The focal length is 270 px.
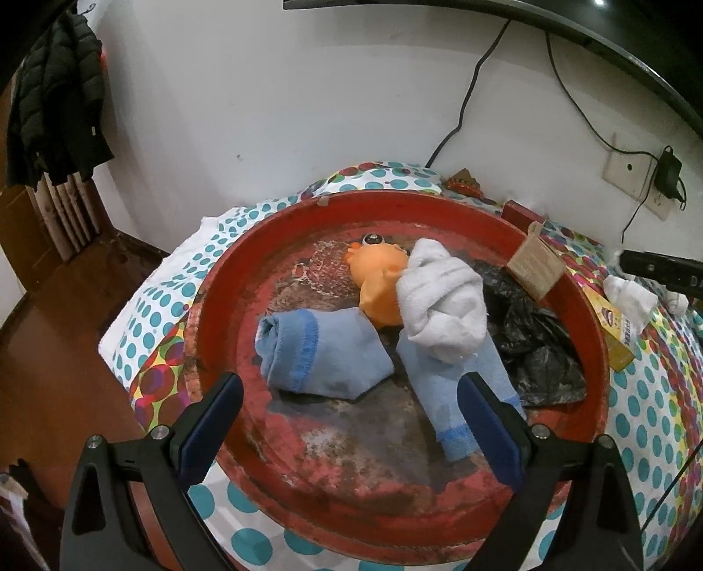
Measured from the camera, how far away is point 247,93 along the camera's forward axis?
427 millimetres

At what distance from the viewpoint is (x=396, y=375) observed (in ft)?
0.579

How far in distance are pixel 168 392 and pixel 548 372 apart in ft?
0.896

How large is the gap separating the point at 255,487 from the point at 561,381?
19.9 cm

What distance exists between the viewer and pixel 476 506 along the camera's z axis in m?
0.110

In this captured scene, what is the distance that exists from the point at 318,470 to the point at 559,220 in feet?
1.589

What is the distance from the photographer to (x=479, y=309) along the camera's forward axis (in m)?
0.126

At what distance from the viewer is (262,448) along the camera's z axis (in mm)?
138

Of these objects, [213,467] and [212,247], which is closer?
[213,467]

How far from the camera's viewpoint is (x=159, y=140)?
62.3 centimetres

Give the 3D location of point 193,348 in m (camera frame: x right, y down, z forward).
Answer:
(-0.094, 0.029, 0.141)

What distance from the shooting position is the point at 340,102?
38.3cm

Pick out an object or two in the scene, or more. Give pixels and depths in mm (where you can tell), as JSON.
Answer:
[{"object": "tray", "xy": [352, 504], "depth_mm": 117}, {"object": "white sock", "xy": [439, 303], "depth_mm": 134}, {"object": "dark jacket", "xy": [52, 101]}, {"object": "rolled blue sock", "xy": [317, 352], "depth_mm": 141}, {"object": "orange toy", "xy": [377, 280], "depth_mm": 175}, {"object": "crumpled black plastic bag", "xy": [537, 342], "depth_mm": 156}]

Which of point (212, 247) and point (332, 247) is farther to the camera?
point (212, 247)

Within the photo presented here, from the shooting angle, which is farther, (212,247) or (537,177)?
(212,247)

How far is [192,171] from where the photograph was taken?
66.3 centimetres

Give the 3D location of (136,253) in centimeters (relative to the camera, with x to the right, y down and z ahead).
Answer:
(-125.5, -26.4, 121.2)

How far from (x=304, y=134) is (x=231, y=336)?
43.9 centimetres
